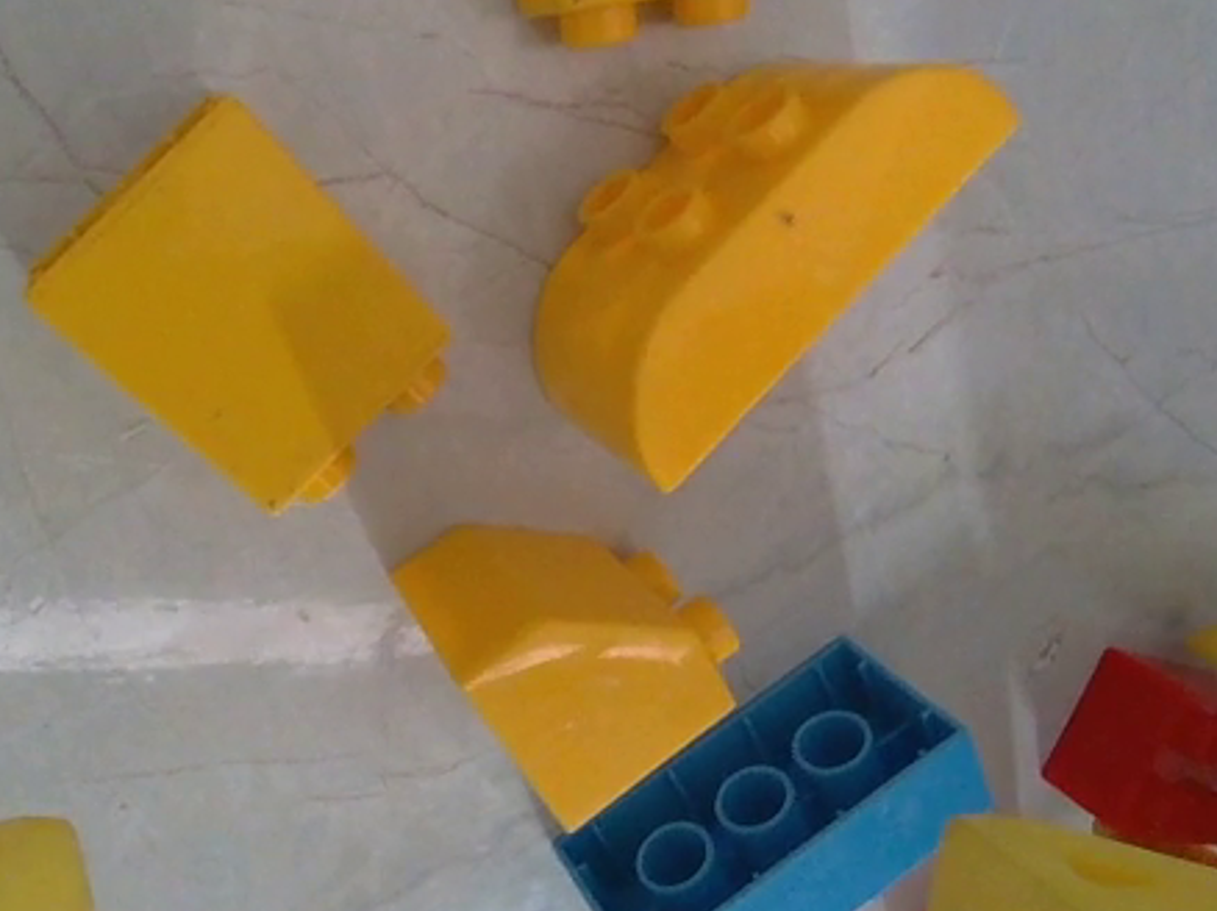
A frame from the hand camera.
<question>Could you tell me the width of the yellow brick located at 218,284, in mm? A rough figure will do.</question>
<answer>38 mm</answer>
<question>Calculate the distance from the yellow brick located at 218,284 to the blue brick located at 804,804. Measure in mm. A rough figure will do.</question>
<answer>123 mm</answer>
